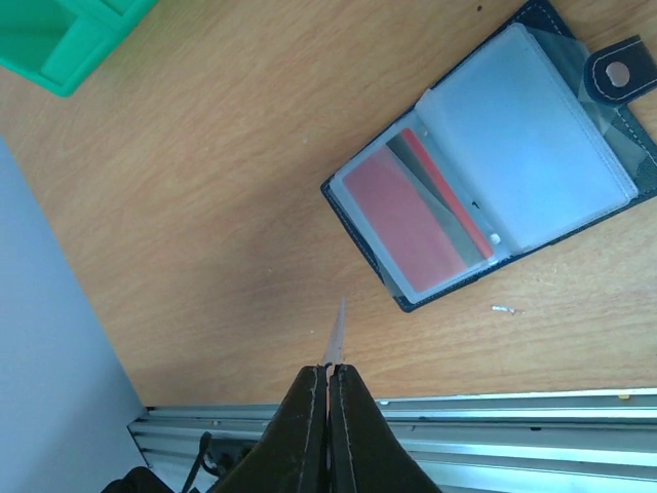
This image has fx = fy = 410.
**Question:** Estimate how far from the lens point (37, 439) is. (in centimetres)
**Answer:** 54.1

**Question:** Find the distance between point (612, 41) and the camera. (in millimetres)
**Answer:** 170

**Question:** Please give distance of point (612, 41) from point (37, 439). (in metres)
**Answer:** 0.724

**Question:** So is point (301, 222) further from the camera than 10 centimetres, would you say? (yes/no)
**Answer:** yes

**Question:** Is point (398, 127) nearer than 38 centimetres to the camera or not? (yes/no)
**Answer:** yes

